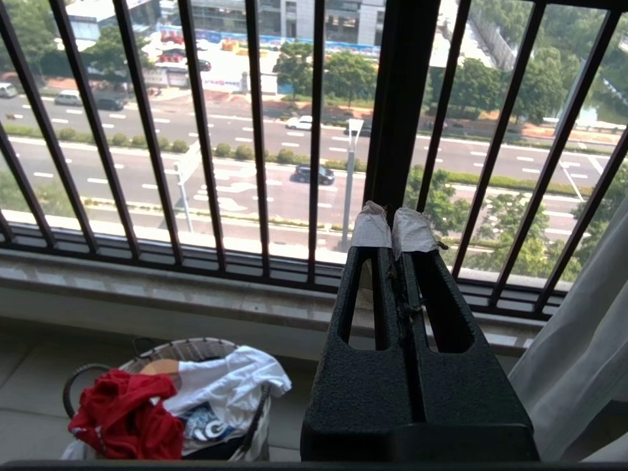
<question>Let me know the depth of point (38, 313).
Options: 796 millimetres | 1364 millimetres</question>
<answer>1364 millimetres</answer>
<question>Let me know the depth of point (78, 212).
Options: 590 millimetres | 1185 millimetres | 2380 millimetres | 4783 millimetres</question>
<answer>1185 millimetres</answer>
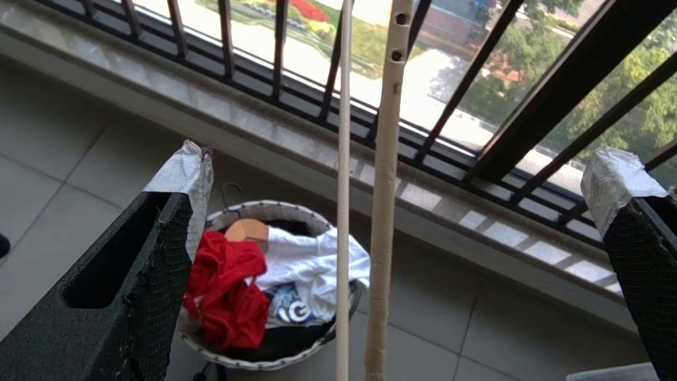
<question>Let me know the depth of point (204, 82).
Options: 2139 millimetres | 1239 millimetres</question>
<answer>1239 millimetres</answer>
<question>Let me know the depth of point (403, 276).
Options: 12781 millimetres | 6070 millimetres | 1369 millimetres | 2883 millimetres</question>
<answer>1369 millimetres</answer>
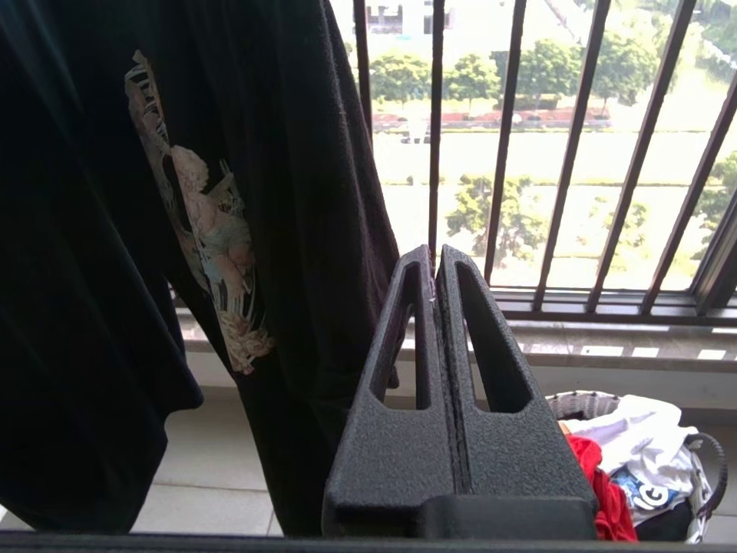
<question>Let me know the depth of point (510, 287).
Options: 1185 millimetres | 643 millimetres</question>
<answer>1185 millimetres</answer>
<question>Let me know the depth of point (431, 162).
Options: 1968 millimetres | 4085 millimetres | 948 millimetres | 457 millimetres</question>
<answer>948 millimetres</answer>
